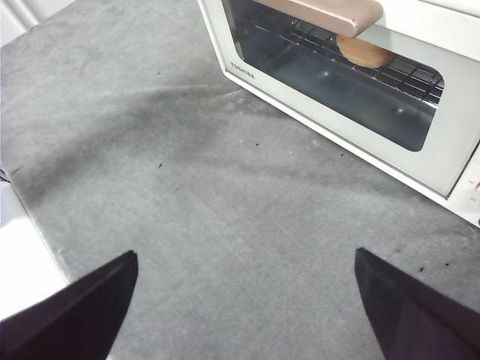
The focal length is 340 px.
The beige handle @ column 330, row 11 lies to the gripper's right.
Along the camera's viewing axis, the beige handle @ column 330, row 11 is 200mm out.
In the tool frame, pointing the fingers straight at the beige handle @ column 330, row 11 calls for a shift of 49mm right and 92mm up.
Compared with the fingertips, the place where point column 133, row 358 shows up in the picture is lower.
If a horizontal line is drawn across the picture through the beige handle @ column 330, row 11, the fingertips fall below it.
